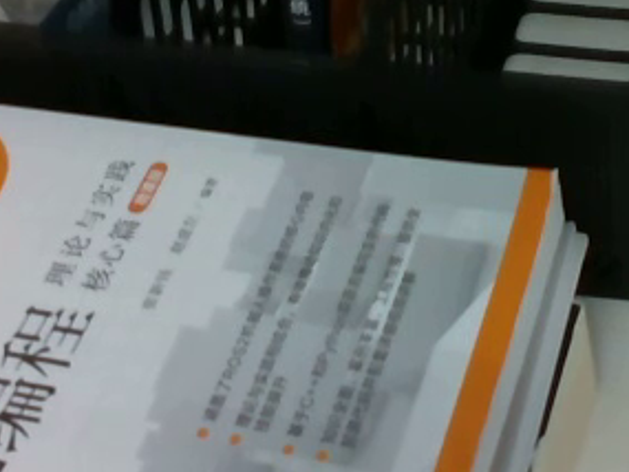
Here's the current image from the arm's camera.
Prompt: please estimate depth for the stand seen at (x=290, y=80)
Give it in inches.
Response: 15.2

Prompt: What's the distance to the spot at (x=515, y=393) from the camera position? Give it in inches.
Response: 13.1

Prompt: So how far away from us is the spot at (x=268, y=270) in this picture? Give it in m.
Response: 0.355

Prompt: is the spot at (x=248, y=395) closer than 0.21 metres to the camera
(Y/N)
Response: N

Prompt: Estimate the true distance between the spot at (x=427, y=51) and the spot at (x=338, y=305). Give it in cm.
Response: 13.0

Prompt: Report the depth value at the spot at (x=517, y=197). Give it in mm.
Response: 352

